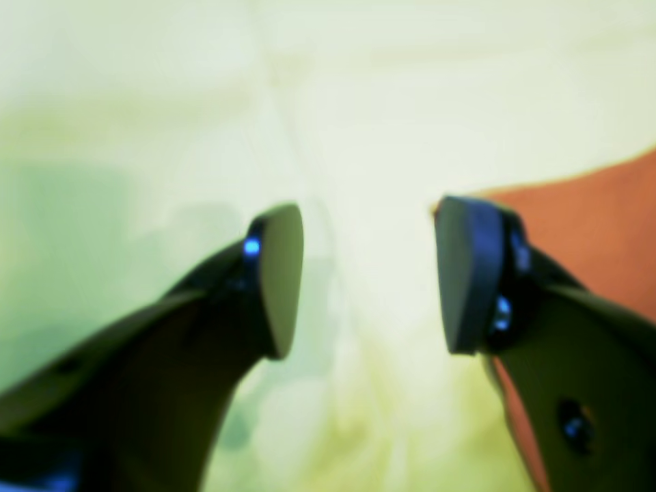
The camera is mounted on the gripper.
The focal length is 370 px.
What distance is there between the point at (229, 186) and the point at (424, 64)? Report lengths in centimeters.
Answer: 14.8 cm
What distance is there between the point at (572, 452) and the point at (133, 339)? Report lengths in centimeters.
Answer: 8.3 cm
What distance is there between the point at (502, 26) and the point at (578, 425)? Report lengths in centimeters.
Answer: 28.6 cm
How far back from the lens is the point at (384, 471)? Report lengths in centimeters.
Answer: Approximately 19.1 cm.
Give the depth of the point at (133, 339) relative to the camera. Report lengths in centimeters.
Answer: Roughly 6.6 cm.
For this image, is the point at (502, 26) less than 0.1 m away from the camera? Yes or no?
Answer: No.
